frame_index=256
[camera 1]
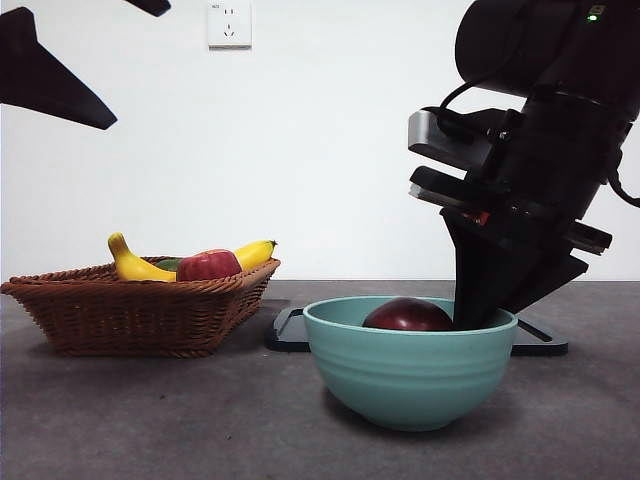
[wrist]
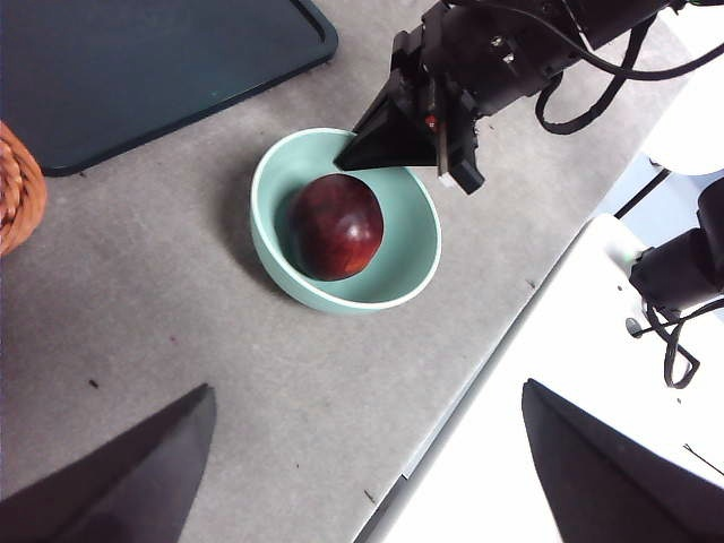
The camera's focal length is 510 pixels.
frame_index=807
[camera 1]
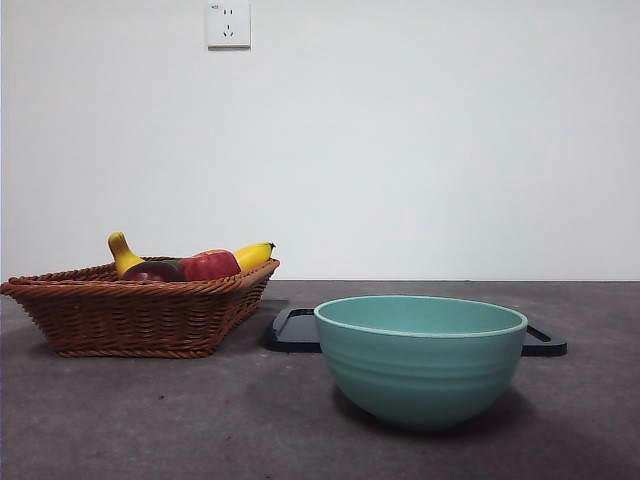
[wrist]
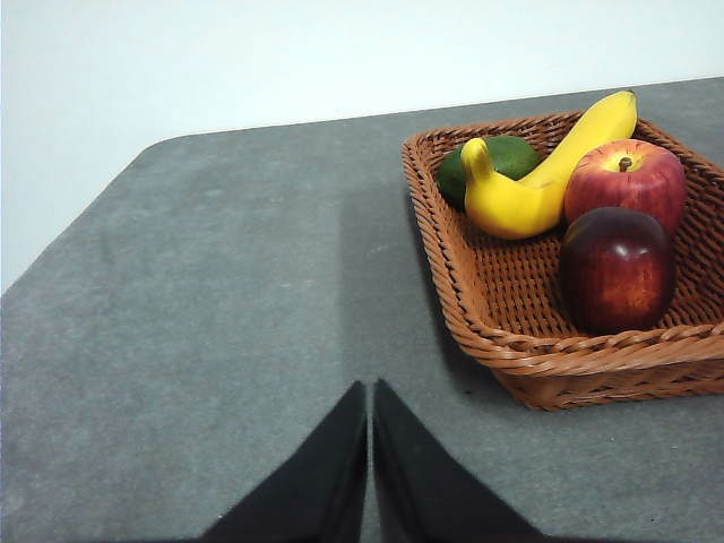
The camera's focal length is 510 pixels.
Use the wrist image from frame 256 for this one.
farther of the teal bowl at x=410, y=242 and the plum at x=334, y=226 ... teal bowl
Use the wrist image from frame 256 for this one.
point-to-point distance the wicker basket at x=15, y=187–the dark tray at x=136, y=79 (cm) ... 14.7
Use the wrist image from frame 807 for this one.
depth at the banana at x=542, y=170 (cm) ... 37.0
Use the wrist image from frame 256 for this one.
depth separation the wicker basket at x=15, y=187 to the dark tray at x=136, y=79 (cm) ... 11.7
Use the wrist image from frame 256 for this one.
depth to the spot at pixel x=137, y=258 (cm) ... 29.2
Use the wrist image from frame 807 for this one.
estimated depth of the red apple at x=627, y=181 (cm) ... 30.4
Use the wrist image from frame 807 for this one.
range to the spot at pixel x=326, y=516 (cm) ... 7.3
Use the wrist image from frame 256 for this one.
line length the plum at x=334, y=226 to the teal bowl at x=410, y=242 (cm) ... 6.7
